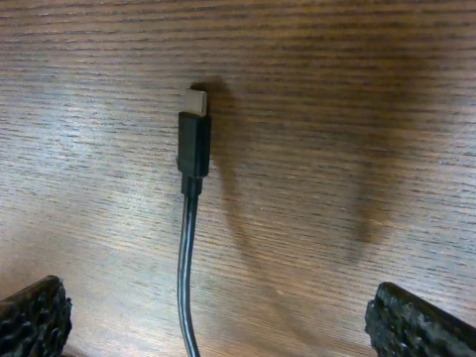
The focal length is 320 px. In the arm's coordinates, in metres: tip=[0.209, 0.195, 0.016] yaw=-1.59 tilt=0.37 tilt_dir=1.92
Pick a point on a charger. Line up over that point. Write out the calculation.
Charger: at (185, 259)
Where the gripper would land: (248, 235)
Offset right in the picture: about -0.018 m
Offset up in the picture: about -0.003 m
Picture right, in the arm's axes = (cos(yaw), sin(yaw)) = (cos(-1.59), sin(-1.59)) = (-0.019, -1.000)
Picture up, in the arm's axes = (-sin(yaw), cos(yaw)) = (1.000, -0.019)
Move = offset right * picture right + offset up * picture up = -0.018 * (-0.019, -1.000) + (-0.003) * (1.000, -0.019) = (-0.003, 0.018) m
Goal = tip + move = (0.209, 0.195) + (-0.003, 0.018) = (0.206, 0.213) m
Length of the move = sqrt((-0.003)^2 + 0.018^2) = 0.018 m
Lined up before the move (within 0.02 m)? 0.018 < 0.02, so yes
